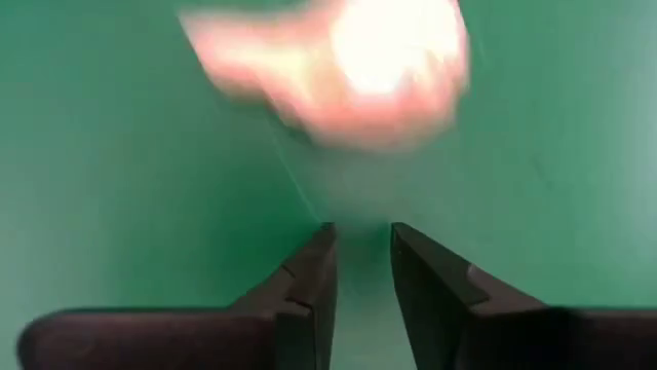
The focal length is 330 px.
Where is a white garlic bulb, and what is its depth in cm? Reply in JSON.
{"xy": [339, 67], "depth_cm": 11.4}
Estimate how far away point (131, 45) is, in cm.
10.3
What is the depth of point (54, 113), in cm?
10.0
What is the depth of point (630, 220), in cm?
13.4
